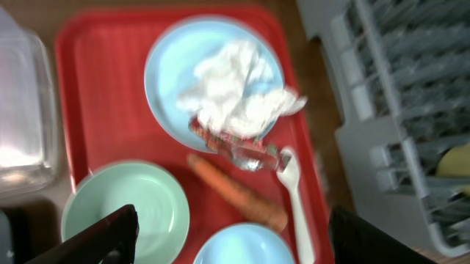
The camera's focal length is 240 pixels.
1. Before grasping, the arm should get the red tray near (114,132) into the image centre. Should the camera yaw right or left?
left
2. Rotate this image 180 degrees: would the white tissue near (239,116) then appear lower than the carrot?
yes
